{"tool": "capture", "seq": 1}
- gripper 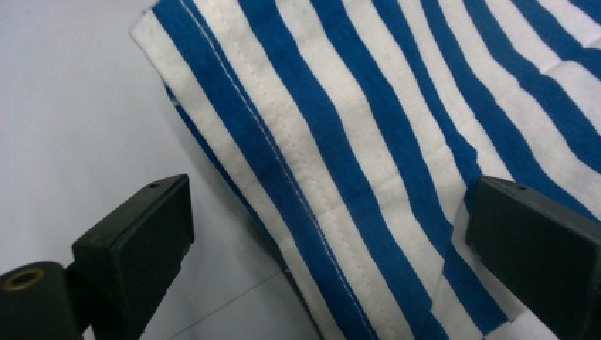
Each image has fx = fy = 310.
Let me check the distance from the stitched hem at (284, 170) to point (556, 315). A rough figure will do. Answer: Around 3in
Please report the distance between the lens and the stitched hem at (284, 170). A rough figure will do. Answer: Around 3in
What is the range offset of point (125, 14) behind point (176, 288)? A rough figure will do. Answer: Around 1in
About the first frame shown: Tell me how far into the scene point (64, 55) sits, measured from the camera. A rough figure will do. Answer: Around 5in
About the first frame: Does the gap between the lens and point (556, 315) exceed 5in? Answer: No
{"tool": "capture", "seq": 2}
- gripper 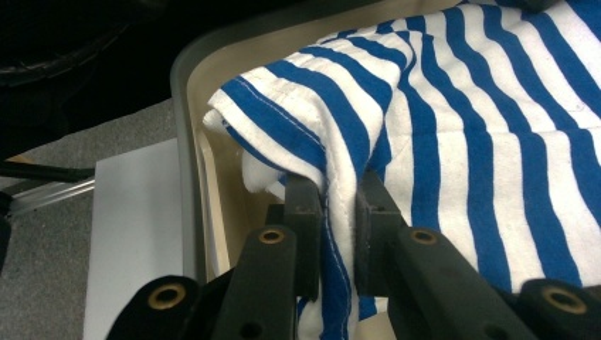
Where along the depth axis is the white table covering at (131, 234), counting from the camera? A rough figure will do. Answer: Around 8in
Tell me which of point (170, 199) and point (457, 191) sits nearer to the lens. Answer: Point (457, 191)
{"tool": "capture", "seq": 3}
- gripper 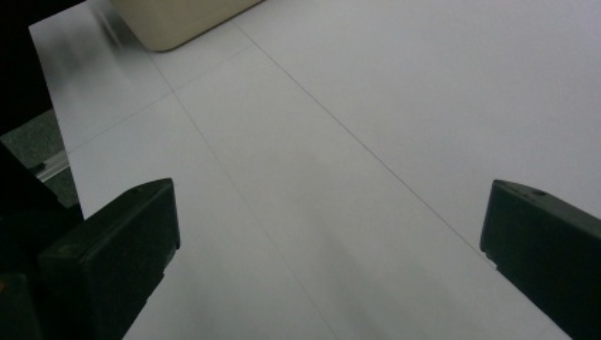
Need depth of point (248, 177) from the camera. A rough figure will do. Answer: Around 9in
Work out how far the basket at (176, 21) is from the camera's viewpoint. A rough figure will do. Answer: Around 12in
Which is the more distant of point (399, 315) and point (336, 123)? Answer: Point (336, 123)
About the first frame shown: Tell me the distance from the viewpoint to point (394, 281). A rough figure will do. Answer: Around 3in
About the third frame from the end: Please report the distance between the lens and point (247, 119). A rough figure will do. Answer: Around 3in
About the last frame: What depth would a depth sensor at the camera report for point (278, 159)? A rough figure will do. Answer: Around 9in
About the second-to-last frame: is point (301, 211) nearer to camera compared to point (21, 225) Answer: Yes
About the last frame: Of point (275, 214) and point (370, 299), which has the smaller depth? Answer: Point (370, 299)
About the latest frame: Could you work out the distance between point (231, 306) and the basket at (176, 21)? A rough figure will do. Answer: Around 10in
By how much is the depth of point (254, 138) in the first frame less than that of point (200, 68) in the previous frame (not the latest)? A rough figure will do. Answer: 4in
